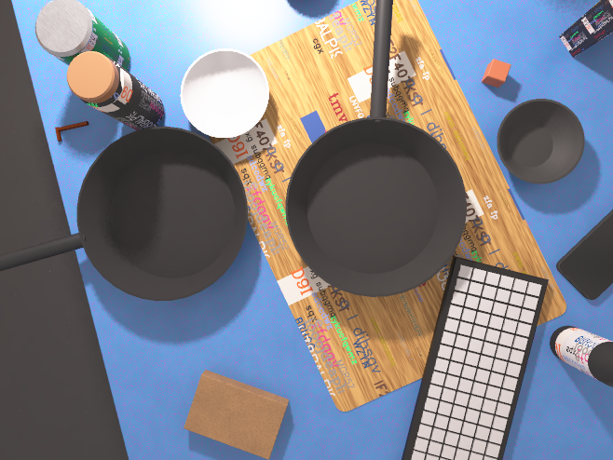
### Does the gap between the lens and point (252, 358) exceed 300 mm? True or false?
True

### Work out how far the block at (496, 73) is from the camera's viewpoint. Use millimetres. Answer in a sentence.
The depth of the block at (496, 73) is 593 mm.

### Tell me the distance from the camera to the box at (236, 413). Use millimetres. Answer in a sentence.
Relative to the camera, the box at (236, 413) sits at a depth of 613 mm.

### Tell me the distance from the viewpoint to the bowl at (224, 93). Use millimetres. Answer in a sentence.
Looking through the camera, the bowl at (224, 93) is about 635 mm away.

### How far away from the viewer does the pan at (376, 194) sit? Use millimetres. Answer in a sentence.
In camera coordinates, the pan at (376, 194) has a depth of 621 mm.

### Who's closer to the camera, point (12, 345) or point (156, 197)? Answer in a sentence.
Between point (12, 345) and point (156, 197), the one more in the foreground is point (156, 197).

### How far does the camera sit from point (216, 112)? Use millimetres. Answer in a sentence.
Relative to the camera, point (216, 112) sits at a depth of 636 mm.

